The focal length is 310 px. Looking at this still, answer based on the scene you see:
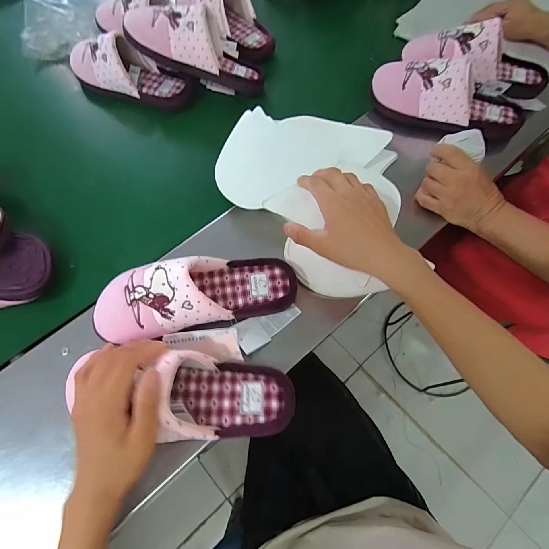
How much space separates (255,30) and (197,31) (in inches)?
6.98

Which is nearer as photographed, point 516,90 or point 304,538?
point 304,538

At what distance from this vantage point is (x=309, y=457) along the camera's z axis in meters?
0.464

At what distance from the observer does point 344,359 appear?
106.1 centimetres

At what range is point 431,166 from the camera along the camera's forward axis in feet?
1.553

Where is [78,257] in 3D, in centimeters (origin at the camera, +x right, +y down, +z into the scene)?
(-29.5, -2.3, 46.6)

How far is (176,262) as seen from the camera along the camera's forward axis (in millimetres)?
357

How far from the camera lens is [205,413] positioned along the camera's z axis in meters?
0.333

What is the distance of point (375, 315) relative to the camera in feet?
3.583

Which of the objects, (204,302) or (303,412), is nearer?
(204,302)

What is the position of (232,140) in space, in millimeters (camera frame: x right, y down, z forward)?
(-68, -211, 511)

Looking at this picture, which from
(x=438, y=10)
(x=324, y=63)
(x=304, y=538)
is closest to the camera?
(x=304, y=538)

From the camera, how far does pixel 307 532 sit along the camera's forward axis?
1.277ft

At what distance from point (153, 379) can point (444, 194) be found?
1.474 ft

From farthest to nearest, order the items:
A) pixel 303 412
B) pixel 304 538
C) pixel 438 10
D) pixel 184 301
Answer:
pixel 438 10, pixel 303 412, pixel 304 538, pixel 184 301

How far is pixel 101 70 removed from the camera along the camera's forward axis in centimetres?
57.4

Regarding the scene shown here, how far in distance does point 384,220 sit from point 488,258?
13.37 inches

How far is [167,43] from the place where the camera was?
548mm

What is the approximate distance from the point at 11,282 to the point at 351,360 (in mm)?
952

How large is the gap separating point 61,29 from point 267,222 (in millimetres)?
588

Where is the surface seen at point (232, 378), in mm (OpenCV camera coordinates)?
(-49, 122, 351)

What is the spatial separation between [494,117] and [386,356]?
2.540 feet
